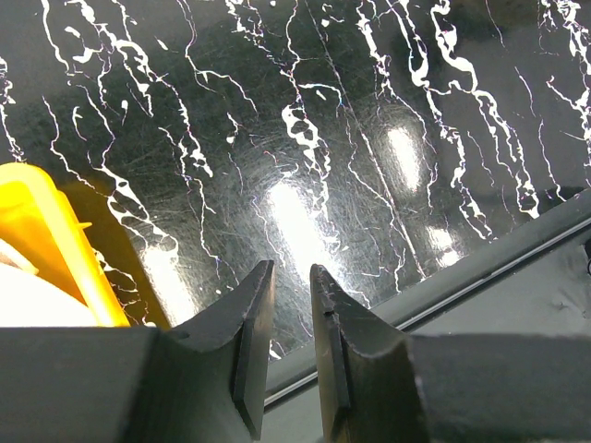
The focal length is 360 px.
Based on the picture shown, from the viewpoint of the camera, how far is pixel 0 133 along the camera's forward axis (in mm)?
281

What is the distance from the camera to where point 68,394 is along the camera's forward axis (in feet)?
0.101

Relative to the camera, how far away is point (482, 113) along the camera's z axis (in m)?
0.353

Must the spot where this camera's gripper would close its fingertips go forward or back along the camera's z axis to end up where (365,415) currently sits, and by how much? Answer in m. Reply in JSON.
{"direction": "back", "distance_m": 0.092}

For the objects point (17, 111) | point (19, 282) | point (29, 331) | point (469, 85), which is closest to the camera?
point (29, 331)

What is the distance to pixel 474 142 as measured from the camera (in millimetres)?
353

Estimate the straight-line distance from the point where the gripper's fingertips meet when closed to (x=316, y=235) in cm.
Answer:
18.2

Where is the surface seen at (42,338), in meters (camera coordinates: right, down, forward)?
(-0.024, 0.011, 0.034)

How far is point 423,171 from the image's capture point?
0.345 meters

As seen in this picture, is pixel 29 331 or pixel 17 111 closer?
pixel 29 331

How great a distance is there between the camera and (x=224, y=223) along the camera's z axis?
31.5 cm

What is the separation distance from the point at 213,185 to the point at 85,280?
0.403 feet

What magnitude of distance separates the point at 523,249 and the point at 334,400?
37.4 cm

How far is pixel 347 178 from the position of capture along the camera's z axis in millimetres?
332

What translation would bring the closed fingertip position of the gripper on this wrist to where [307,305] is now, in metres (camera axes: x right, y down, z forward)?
(0.011, 0.054, 0.182)

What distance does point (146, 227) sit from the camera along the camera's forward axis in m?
0.303

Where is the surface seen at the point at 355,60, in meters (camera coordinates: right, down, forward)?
(0.054, -0.151, 0.328)

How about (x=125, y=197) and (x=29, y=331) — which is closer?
(x=29, y=331)

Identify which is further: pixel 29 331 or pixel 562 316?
pixel 562 316

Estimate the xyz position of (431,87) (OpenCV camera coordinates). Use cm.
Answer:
(12.9, -13.2, 34.2)

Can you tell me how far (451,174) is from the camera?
35.0cm

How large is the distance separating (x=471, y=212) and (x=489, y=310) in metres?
0.101

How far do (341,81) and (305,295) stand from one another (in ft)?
0.650

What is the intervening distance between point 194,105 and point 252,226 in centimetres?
11.5

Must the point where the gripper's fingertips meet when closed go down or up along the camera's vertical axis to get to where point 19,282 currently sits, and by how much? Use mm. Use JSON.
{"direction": "down", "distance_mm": 20}

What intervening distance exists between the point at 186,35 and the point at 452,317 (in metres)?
0.358

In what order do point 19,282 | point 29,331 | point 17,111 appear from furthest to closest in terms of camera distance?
point 17,111 → point 19,282 → point 29,331
